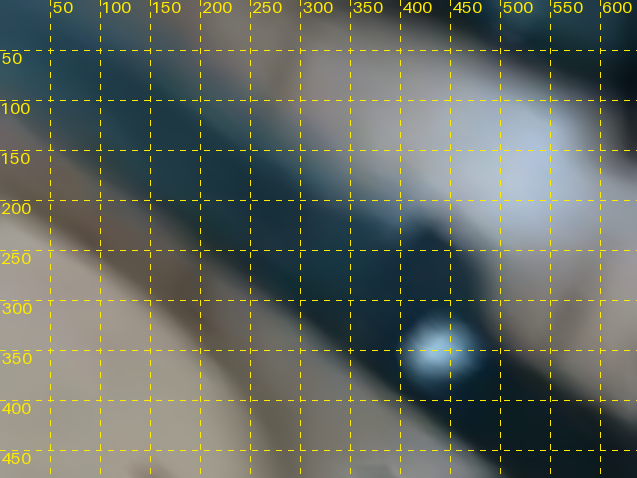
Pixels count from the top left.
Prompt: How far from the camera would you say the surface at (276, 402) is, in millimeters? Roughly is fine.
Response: 117

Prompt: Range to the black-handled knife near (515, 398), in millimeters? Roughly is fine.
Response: 109

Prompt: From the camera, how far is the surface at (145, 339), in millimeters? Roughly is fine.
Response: 115

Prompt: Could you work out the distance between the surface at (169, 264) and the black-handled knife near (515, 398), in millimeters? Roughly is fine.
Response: 43

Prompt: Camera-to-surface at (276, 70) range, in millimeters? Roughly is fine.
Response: 114

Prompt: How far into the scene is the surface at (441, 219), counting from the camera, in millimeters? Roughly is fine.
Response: 116

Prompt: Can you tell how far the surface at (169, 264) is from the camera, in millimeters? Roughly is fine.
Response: 116

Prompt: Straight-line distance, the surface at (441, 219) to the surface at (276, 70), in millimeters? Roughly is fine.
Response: 25

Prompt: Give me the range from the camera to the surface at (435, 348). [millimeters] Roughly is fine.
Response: 109

